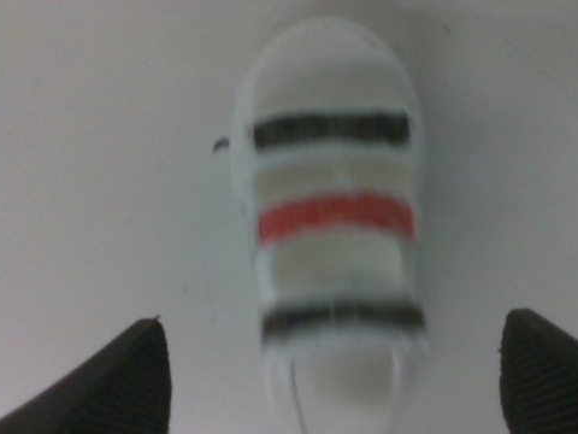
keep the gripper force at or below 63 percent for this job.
For this image, determine the depth of the spot at (334, 217). Answer: Looks like 14.2 centimetres.
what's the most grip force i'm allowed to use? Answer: 63 percent
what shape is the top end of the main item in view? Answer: rounded, like an arch
the depth at the surface at (159, 117)? Answer: Depth: 17.1 centimetres.
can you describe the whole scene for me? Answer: a blurry, long whitish object sits in the middle of a plain pale surface. it has two dark bands with a red one between them. dark gripper fingers poke in at the bottom left and bottom right corners.
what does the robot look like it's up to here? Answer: probably lining up to grab something
From the camera's point of view, is the surface at (282, 207) or the surface at (489, 277) farther away? Answer: The surface at (489, 277) is the more distant one.
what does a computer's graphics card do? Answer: it handles the work of drawing images and video for the screen.
please estimate depth for the surface at (1, 39) Answer: Roughly 16.7 centimetres from the viewpoint.
